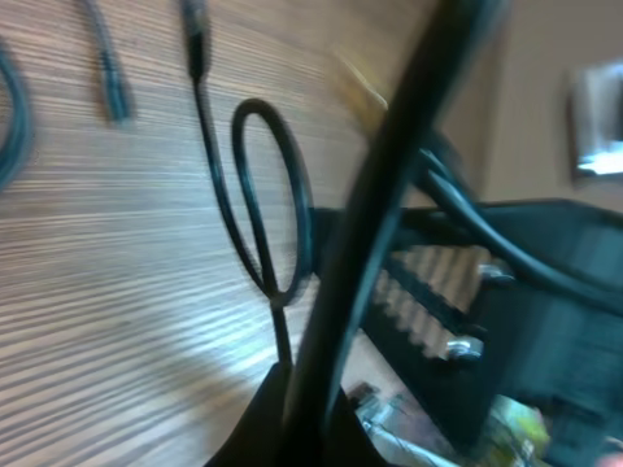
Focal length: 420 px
camera depth of point (30, 241) - 9 inches
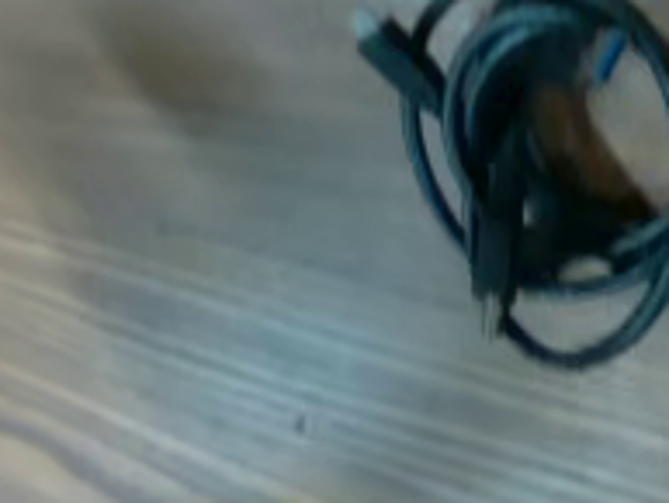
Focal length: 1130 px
camera depth of point (185, 265) - 17 inches
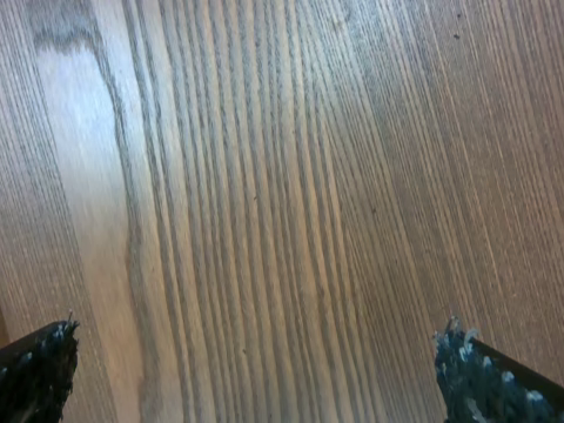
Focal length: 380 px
camera depth of point (313, 39) - 7 inches
